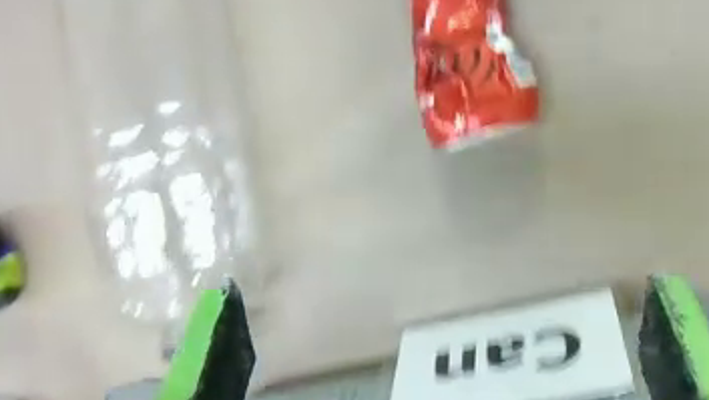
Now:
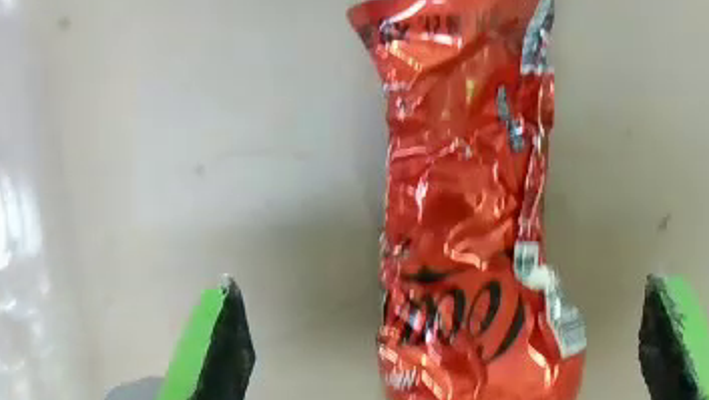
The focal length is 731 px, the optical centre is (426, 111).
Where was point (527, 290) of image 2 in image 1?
[495, 53]
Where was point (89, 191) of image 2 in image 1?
[250, 45]
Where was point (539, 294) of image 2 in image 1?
[502, 52]
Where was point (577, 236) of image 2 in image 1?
[543, 37]
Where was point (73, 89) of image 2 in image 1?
out of view
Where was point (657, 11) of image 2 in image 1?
out of view
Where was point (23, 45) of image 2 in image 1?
out of view
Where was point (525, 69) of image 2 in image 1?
out of view
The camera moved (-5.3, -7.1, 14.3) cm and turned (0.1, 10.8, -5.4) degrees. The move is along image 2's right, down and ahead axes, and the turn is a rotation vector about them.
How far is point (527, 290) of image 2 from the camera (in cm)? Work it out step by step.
In image 1: (495, 53)
Lens distortion: small
With the camera's turn undone = (495, 53) rotated by (-0.1, -10.8, 5.4) degrees = (362, 55)
Shift in y = 55 - 290 = -235 px
Pixels from centre = 55 - 111 = -56 px
Depth = (focal length · move down - pixels from centre · move ahead) / shift = (731 · (-7.1) - (-56) · 14.3) / (-235) = (-5190.1 - (-800.8)) / (-235) = -4389.3 / (-235) = 18.7 cm
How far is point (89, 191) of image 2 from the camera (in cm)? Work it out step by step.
In image 1: (250, 45)
Lens distortion: too large to triangulate
Depth by eye ≈ 21.1 cm
